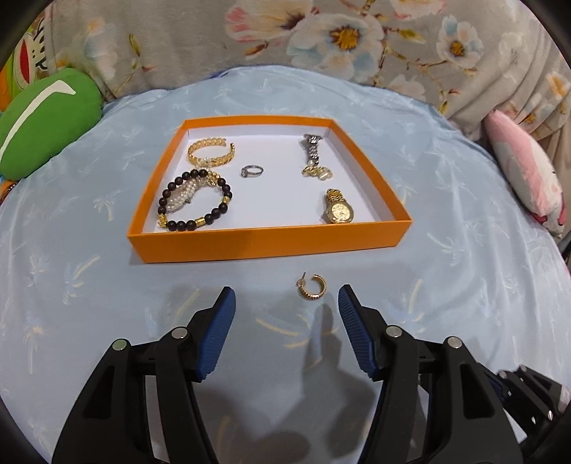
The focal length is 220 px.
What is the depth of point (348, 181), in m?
0.229
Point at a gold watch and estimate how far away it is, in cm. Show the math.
Pixel: (338, 211)
Endpoints: (325, 206), (350, 205)
Size in pixels = √((350 - 325)² + (206 - 205)²) = 25 px
Real size ≈ 2.2 cm
Distance = focal length × real size / size in pixels = 220 × 2.2 / 25 = 19.4 cm
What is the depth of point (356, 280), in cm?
15.0
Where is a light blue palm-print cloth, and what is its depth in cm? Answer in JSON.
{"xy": [464, 285], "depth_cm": 15.1}
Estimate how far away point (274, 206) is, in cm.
19.3
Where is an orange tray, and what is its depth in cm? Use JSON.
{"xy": [271, 241], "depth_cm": 14.3}
